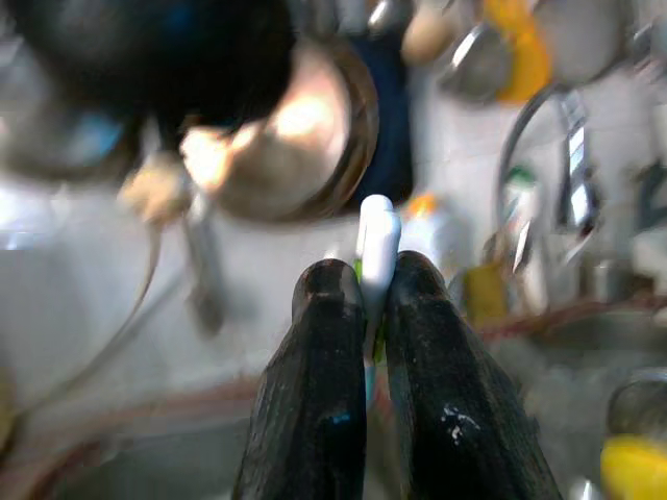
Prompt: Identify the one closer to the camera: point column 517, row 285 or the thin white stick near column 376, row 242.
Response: the thin white stick near column 376, row 242

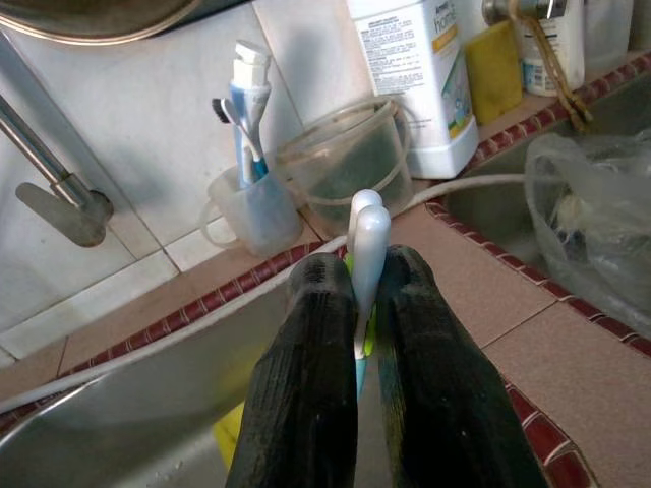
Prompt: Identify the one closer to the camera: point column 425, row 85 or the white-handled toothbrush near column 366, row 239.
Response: the white-handled toothbrush near column 366, row 239

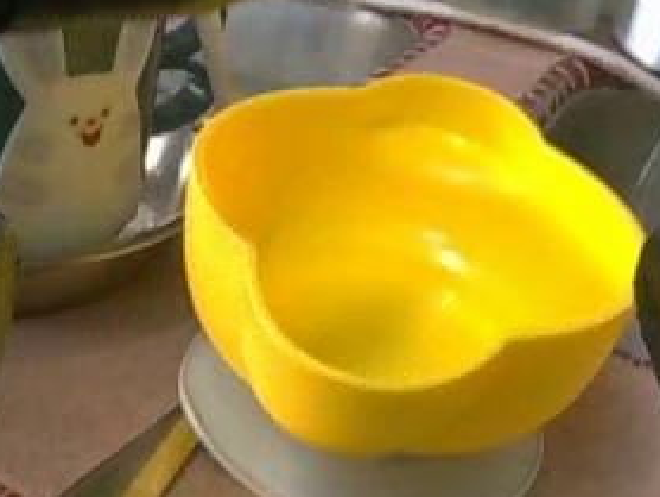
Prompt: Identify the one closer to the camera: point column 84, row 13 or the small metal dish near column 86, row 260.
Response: point column 84, row 13

